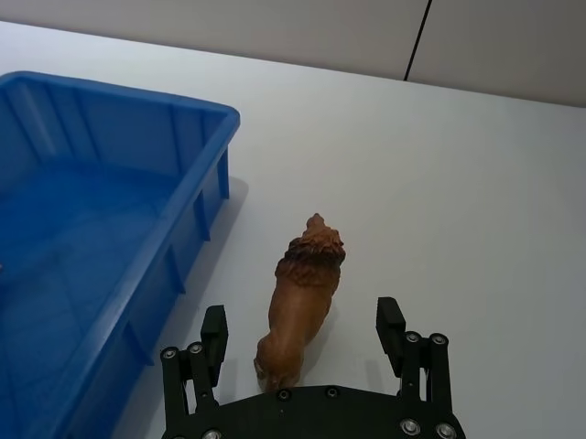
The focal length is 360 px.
### Depth reading at the spot at x=140, y=363? I need it in centimetres.
about 18.9 cm

### What depth would a depth sensor at the camera report for the spot at x=303, y=48? I need it in centimetres.
about 49.9 cm

### How far does the spot at x=79, y=412 lie from the point of view of this shot? I need it in centimetres.
about 12.4 cm

